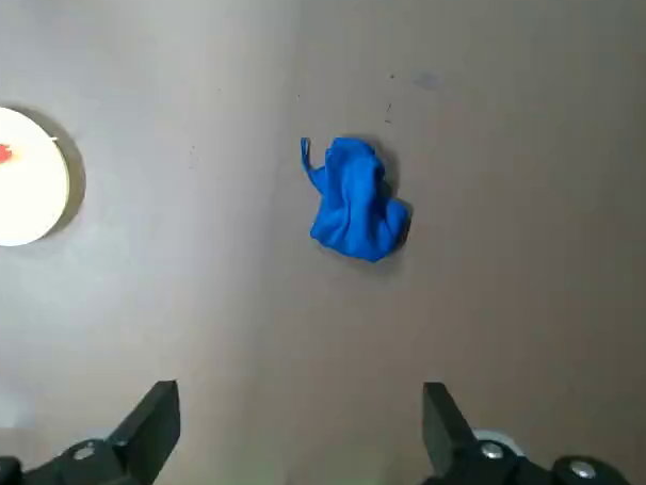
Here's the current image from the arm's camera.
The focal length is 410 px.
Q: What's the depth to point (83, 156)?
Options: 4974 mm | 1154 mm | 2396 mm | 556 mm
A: 556 mm
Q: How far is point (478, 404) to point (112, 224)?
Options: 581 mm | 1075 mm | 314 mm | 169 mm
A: 581 mm
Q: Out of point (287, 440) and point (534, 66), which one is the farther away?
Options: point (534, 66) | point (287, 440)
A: point (287, 440)
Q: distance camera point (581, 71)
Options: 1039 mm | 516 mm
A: 516 mm
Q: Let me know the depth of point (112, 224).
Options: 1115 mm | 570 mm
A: 570 mm
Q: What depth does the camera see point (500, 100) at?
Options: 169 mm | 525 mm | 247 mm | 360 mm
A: 525 mm
